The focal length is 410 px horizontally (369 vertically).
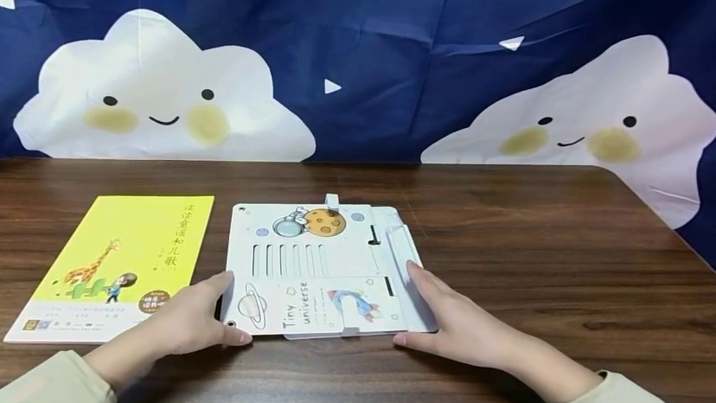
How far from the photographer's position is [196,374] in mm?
389

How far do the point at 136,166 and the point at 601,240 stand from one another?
69.7 centimetres

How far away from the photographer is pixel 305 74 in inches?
22.07

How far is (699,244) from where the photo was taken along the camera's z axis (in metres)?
0.580

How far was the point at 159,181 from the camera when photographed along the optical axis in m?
0.612

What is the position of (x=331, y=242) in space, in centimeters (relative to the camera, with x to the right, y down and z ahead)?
(-3.4, 5.7, 52.7)

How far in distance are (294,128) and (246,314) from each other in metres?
0.310

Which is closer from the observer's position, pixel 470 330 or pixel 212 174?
pixel 470 330

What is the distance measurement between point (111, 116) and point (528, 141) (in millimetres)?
653

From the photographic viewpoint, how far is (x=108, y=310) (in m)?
0.427

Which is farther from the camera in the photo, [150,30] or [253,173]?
[253,173]

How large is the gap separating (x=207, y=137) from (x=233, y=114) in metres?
0.063

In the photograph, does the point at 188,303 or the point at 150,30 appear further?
the point at 150,30

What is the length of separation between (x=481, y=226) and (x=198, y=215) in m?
0.389

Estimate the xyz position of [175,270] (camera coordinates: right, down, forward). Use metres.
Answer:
(-0.218, 0.092, 0.477)

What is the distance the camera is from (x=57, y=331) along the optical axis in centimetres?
40.1

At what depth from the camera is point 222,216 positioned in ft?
1.826

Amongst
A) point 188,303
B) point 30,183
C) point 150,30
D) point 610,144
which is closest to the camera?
point 188,303

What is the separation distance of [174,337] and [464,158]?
0.538 meters

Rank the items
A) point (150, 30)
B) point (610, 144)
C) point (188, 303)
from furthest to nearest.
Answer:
1. point (610, 144)
2. point (150, 30)
3. point (188, 303)

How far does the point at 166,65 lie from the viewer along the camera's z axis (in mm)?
540

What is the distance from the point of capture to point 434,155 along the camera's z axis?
0.697 metres

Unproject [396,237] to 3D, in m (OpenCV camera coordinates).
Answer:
(0.049, 0.052, 0.551)
